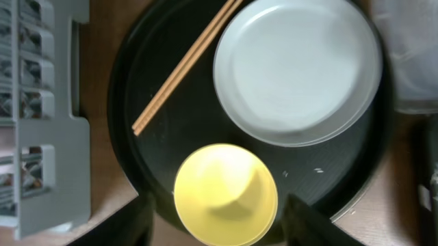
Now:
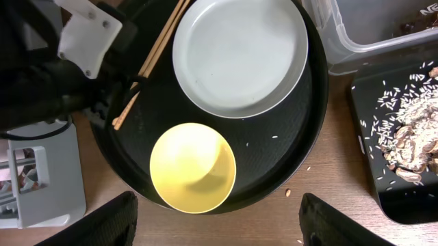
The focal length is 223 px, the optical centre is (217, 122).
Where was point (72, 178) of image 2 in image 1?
[80, 181]
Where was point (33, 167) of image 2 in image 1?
[37, 163]
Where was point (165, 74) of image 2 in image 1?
[202, 78]
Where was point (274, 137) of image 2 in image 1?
[320, 171]
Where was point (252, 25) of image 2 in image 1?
[312, 41]
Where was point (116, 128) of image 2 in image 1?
[136, 133]
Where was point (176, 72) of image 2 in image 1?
[216, 80]
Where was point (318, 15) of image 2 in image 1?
[398, 40]
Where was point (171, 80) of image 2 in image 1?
[208, 87]
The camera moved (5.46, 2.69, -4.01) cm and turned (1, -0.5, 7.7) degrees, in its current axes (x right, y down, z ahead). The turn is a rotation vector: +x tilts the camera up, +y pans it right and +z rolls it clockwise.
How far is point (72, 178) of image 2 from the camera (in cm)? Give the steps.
Match in image 1: (80, 181)
Lens distortion: small
With the camera's turn undone = (80, 181) rotated by (-1, 0.5, -7.7) degrees = (91, 203)
Shift in y = 203 - 178 = 25 px
Pixels from centre = 203 - 122 = 81 px
Depth = (focal length * move down - pixels from centre * move ahead) / shift = (223 * 2.69 - 81 * (-4.01)) / 25 = (599.87 - (-324.81)) / 25 = 924.68 / 25 = 37.0 cm
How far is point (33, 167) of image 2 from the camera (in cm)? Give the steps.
Match in image 1: (37, 163)
Lens distortion: small
With the camera's turn undone = (37, 163) rotated by (-1, 0.5, -7.7) degrees = (47, 190)
Shift in y = 190 - 167 = 23 px
Pixels from centre = 190 - 122 = 68 px
Depth = (focal length * move down - pixels from centre * move ahead) / shift = (223 * 2.69 - 68 * (-4.01)) / 23 = (599.87 - (-272.68)) / 23 = 872.55 / 23 = 37.9 cm
